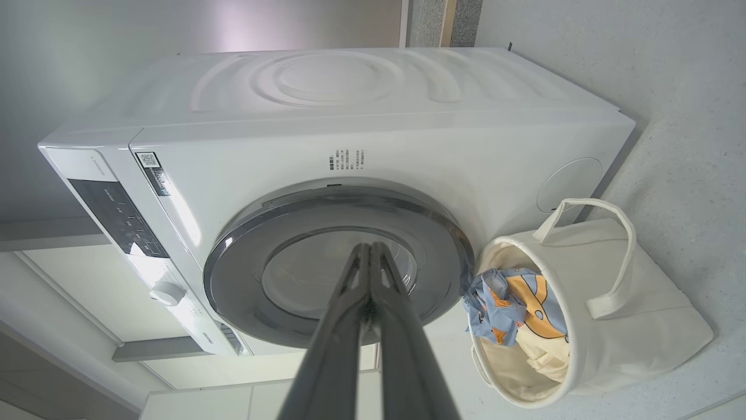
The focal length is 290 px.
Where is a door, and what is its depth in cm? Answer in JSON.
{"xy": [245, 250], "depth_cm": 43.3}
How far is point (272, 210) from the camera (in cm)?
38.0
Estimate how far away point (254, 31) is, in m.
1.042
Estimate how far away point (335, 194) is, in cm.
37.4
